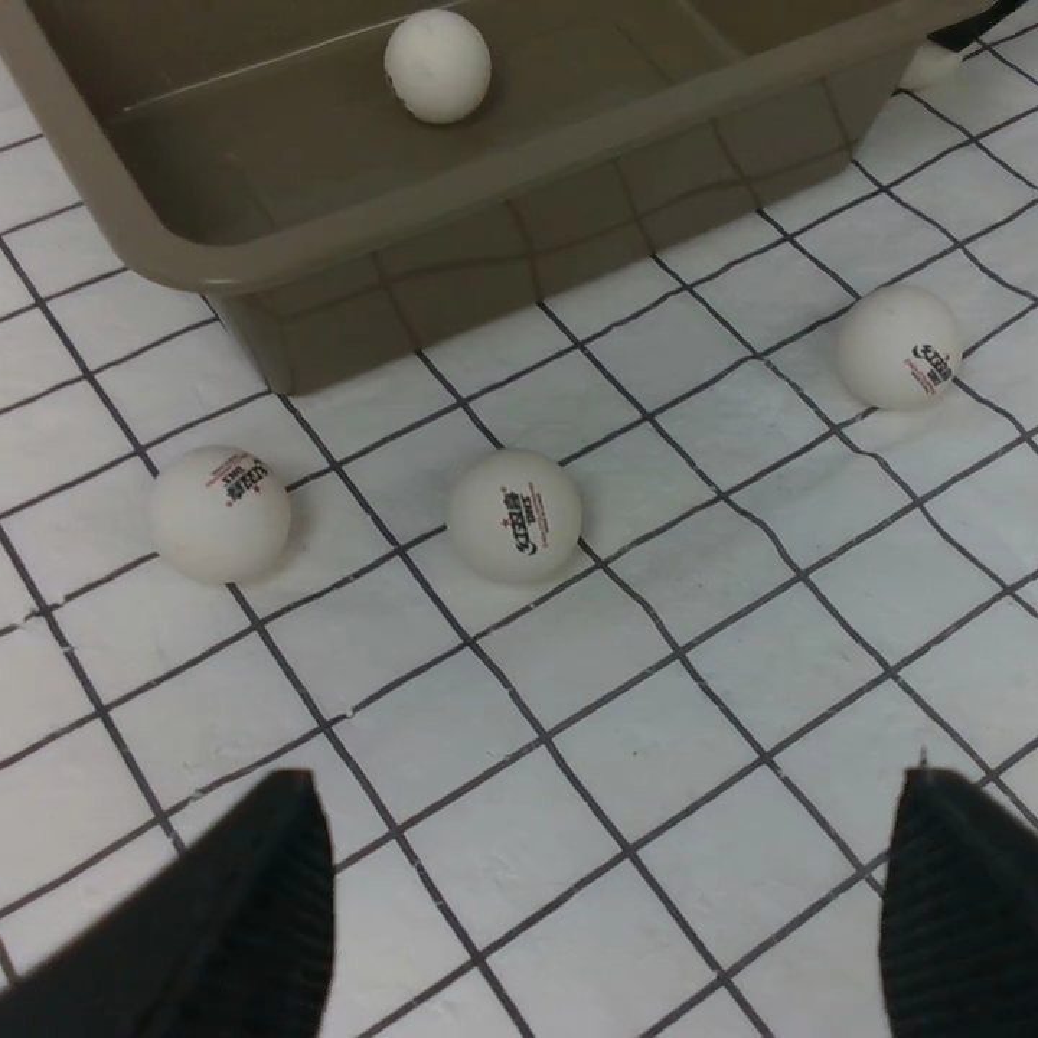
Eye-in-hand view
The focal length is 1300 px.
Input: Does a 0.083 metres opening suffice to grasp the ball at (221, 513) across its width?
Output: yes
